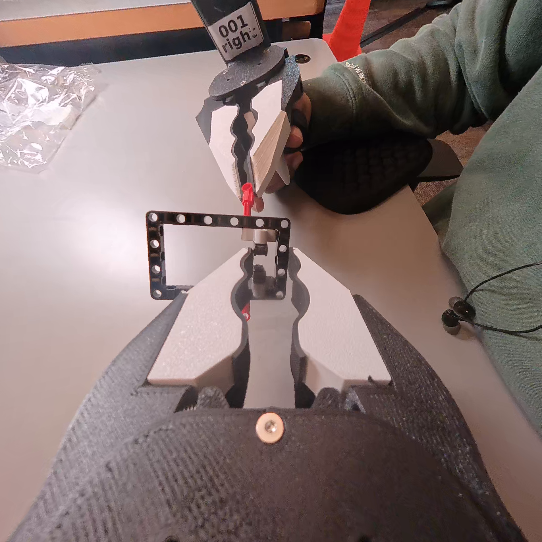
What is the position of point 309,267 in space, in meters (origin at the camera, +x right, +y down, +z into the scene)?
(0.019, -0.002, 0.112)

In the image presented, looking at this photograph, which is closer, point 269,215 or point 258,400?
point 258,400

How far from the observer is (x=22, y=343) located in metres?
0.219

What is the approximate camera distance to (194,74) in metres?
0.422

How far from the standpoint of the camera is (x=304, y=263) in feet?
0.378

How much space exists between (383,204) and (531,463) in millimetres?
256

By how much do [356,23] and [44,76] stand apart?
1.901m

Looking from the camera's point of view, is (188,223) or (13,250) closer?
(188,223)

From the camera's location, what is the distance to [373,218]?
0.270 meters

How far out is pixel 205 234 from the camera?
0.859ft

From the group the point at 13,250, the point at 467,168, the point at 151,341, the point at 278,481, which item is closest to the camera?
the point at 278,481

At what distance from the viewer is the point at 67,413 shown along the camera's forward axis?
192 mm

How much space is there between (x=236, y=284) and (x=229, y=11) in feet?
0.735

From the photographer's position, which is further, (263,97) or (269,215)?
(269,215)

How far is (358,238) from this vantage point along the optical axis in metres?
0.259

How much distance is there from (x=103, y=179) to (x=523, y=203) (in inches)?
17.91

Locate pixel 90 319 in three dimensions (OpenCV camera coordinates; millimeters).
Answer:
(-178, 48, 227)

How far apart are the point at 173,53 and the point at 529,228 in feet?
2.140

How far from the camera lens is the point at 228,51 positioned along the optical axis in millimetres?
208

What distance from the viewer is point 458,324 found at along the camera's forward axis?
207 millimetres

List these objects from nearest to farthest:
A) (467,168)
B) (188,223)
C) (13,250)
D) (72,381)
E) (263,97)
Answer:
(188,223) < (263,97) < (72,381) < (467,168) < (13,250)

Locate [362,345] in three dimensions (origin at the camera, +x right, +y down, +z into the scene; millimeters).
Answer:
(29, 24, 74)

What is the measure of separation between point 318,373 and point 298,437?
21mm
